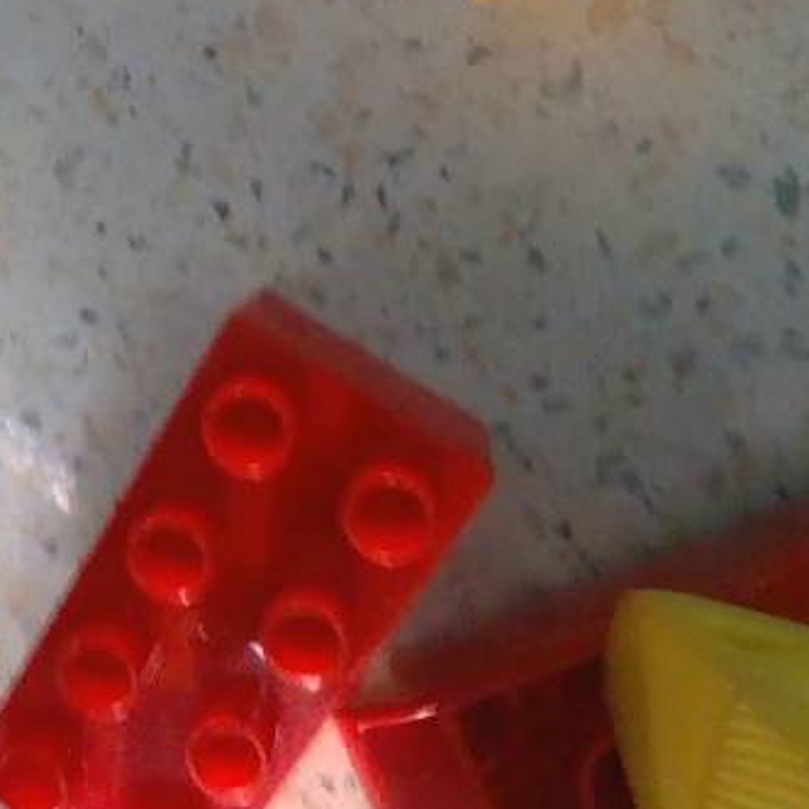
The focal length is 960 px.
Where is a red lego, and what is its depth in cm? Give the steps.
Pixel: (308, 486)
Edge pixels: (106, 530), (355, 684)
Size in pixels = √((355 − 106)² + (684 − 530)²) = 293 px
Physical size ≈ 3.0 cm
Depth = focal length × physical size ÷ size in pixels = 960 × 3.0 ÷ 293 = 9.8 cm
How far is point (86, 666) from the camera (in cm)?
10.1
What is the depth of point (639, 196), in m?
0.11
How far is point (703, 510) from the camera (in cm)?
11.1
